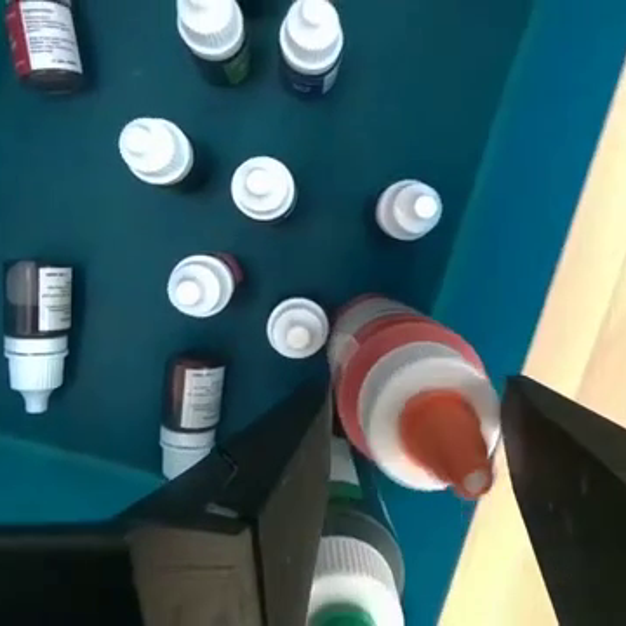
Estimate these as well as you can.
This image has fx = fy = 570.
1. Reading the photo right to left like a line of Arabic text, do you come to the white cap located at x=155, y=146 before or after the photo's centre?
after
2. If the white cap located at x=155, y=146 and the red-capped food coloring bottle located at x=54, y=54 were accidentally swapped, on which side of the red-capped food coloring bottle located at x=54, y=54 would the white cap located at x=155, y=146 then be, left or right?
left
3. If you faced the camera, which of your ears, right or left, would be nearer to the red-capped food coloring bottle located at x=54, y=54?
right
